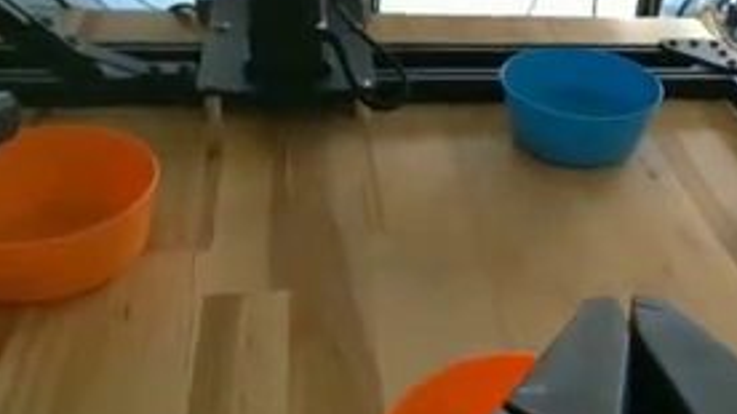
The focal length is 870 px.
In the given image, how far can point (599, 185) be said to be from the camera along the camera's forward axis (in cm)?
58.4

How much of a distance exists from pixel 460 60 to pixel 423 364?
13.93 inches

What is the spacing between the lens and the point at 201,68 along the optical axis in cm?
67.1

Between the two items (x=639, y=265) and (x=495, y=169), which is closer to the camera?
(x=639, y=265)

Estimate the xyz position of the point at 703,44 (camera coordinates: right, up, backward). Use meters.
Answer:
(0.309, 0.151, -0.761)

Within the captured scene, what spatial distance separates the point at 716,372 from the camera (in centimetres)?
7.7

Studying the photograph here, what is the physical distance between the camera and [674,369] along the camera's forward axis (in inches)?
3.12

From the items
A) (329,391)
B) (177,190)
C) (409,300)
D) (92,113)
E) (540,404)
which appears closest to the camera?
(540,404)

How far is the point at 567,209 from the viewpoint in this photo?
55.9 cm

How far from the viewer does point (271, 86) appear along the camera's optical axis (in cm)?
65.5

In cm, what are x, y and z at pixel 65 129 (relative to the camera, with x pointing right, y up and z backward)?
(-17.0, 4.5, -54.3)

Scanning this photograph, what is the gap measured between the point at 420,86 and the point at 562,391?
620 mm

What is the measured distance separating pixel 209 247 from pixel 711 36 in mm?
516

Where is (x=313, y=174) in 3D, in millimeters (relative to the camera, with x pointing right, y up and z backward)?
(-33, 21, -595)

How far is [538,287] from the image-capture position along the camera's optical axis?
49.2 centimetres

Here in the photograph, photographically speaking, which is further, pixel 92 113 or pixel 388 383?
pixel 92 113

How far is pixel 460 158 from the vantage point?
2.014 ft

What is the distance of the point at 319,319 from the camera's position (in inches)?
18.64

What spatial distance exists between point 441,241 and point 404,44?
0.264 meters

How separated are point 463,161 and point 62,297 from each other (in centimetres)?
26.5

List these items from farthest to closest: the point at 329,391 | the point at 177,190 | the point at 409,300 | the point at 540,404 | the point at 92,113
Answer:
the point at 92,113, the point at 177,190, the point at 409,300, the point at 329,391, the point at 540,404

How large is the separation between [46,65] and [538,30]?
0.407 metres

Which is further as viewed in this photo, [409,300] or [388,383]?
[409,300]
